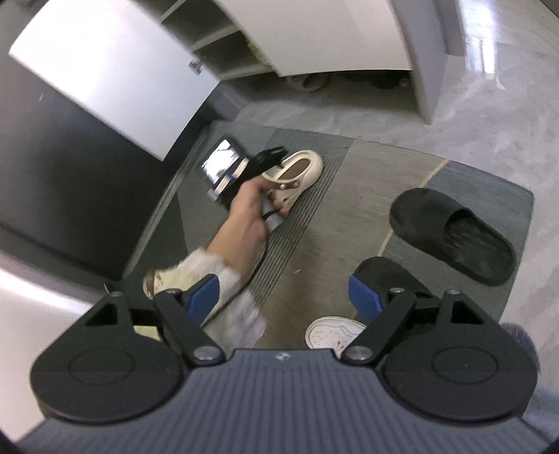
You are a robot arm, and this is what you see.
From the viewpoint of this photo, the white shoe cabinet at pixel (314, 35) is 18.5 in away.
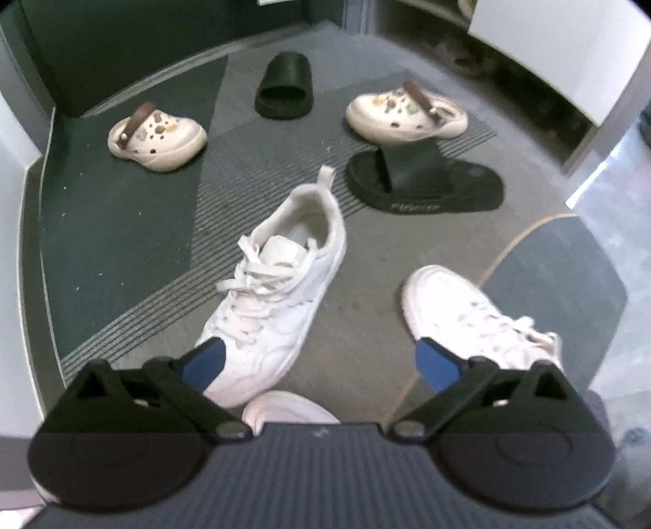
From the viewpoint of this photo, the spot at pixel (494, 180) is 18.0 in away.
